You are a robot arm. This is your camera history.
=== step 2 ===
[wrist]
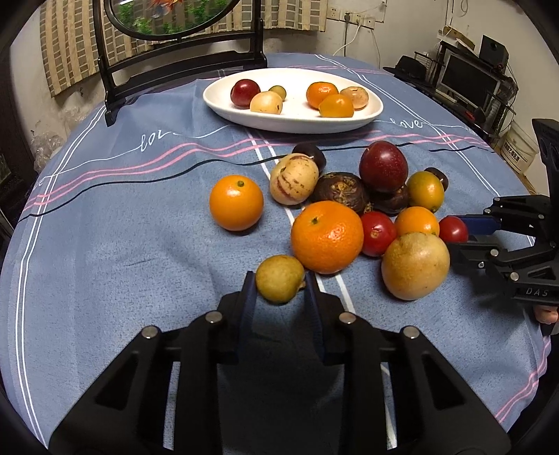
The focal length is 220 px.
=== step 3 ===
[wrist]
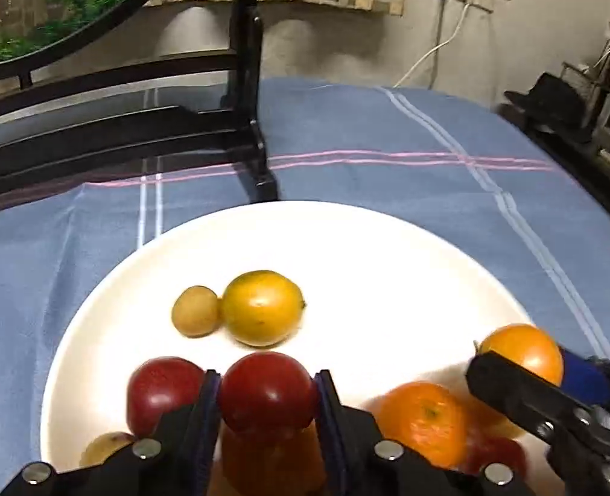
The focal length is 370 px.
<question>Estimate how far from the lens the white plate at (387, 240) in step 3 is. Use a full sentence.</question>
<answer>The range from the camera to the white plate at (387, 240) in step 3 is 23.4 cm.</answer>
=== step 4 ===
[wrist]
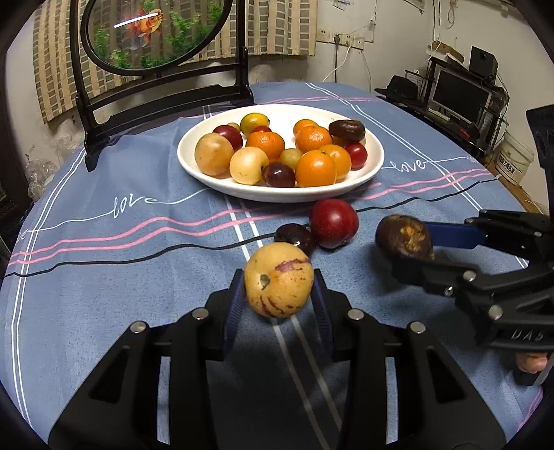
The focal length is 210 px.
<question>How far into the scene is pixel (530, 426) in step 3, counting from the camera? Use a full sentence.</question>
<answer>Pixel (530, 426) in step 3 lies at roughly 9.5 cm from the camera.</answer>
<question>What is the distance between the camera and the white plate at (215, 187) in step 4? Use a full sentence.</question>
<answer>The camera is separated from the white plate at (215, 187) in step 4 by 18.2 cm.</answer>
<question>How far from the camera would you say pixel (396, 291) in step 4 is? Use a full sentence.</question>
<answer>Pixel (396, 291) in step 4 has a depth from the camera of 14.2 cm.</answer>
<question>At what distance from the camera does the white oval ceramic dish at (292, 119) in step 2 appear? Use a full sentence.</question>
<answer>The estimated depth of the white oval ceramic dish at (292, 119) in step 2 from the camera is 18.7 cm.</answer>
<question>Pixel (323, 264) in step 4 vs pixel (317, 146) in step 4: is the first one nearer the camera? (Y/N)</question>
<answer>Y.</answer>
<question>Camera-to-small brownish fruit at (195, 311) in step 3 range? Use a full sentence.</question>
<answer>The range from the camera to the small brownish fruit at (195, 311) in step 3 is 17.7 cm.</answer>
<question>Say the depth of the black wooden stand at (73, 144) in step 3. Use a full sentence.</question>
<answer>The estimated depth of the black wooden stand at (73, 144) in step 3 from the camera is 24.6 cm.</answer>
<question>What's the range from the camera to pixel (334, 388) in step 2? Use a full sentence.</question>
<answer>Along the camera's viewing axis, pixel (334, 388) in step 2 is 8.4 cm out.</answer>
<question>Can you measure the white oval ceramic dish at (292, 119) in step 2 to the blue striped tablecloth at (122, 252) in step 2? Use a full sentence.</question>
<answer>The white oval ceramic dish at (292, 119) in step 2 and the blue striped tablecloth at (122, 252) in step 2 sit about 18.5 cm from each other.</answer>
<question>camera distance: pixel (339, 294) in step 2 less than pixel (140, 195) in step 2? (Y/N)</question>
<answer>Y.</answer>
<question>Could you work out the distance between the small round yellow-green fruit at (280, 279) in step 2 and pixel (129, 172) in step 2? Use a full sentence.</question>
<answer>Taking depth into account, the small round yellow-green fruit at (280, 279) in step 2 and pixel (129, 172) in step 2 are 19.7 cm apart.</answer>
